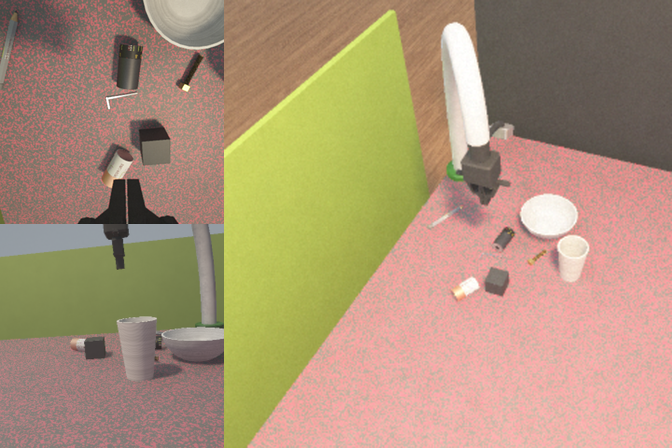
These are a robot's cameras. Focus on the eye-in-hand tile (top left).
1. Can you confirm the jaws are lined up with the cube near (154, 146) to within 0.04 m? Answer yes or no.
no
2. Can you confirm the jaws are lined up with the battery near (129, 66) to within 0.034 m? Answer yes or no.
no
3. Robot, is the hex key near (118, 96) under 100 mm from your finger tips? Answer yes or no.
no
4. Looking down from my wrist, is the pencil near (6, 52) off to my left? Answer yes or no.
yes
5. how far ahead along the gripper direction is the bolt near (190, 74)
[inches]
About 7.7 in, forward only.
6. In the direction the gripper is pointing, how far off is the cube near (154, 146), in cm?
That'd be 15.8 cm.
